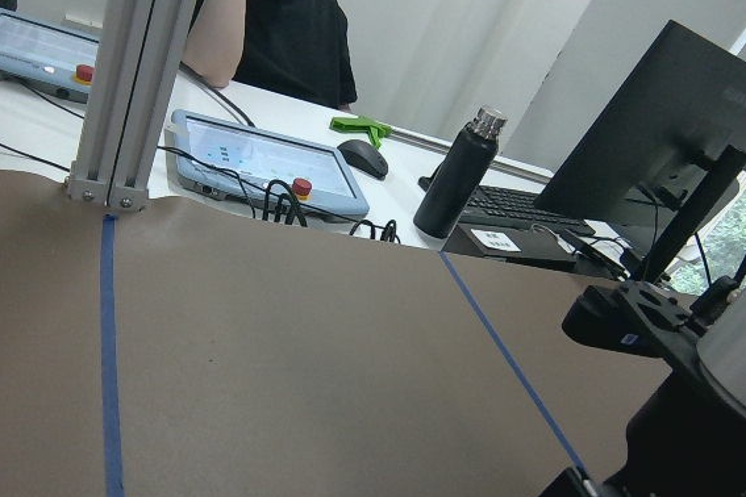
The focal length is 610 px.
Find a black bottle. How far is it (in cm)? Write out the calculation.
Position in the image: (474, 149)
Opposite edges: (425, 233), (495, 111)
Size in the image = √((495 − 425)² + (233 − 111)²) = 141 px
Actual size ≈ 23.1 cm
Distance from the camera = focal length × actual size / size in the image = 610 × 23.1 / 141 = 99.9 cm
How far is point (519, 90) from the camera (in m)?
2.303
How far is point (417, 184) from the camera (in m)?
1.220
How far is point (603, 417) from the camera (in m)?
0.627
